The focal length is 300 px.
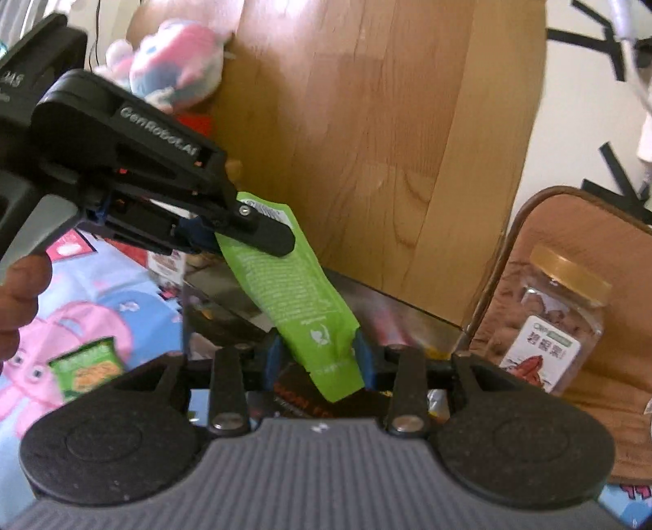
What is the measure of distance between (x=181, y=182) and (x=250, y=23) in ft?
1.28

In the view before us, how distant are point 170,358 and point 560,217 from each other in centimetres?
34.8

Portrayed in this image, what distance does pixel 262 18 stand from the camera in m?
0.32

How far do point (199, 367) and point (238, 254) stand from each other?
0.07 metres

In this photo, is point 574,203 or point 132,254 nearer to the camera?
point 574,203

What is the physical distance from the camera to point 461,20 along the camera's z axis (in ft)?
0.74

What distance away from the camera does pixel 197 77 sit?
310mm

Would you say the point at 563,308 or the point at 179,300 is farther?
the point at 179,300

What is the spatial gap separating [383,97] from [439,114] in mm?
67

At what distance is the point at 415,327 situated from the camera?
0.24m

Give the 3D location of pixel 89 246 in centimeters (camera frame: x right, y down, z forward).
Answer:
(-34.3, -1.9, 35.5)

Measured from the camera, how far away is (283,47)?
1.076ft

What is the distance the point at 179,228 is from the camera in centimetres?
18.0

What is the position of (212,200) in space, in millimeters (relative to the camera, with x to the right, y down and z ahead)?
(-52, -28, 139)

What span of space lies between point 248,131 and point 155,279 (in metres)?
0.24

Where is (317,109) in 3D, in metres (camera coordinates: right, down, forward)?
(-0.001, -0.183, 0.339)

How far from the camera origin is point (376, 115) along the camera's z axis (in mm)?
311

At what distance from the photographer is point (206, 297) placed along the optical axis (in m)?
0.20

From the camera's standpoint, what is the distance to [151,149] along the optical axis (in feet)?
0.29

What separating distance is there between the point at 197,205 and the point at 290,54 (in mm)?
311

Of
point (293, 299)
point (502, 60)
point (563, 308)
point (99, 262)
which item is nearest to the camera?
point (293, 299)

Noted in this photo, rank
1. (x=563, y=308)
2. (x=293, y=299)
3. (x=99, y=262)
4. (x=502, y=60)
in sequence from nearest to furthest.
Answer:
(x=293, y=299)
(x=563, y=308)
(x=502, y=60)
(x=99, y=262)

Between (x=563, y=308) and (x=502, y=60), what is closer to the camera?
(x=563, y=308)
